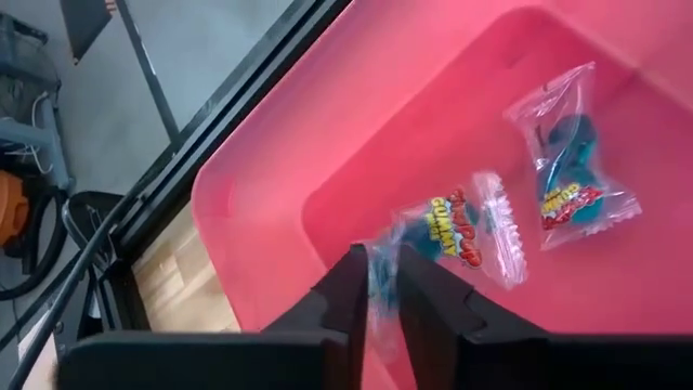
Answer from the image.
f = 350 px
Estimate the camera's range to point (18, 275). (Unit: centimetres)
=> Depth: 212.5 centimetres.
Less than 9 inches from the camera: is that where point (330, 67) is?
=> Yes.
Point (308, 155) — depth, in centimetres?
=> Point (308, 155) sits about 18.3 centimetres away.
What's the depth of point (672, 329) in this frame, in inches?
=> Maybe 4.9 inches.
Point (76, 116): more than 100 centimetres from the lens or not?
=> Yes.
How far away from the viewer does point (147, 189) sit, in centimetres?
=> 26.0 centimetres.
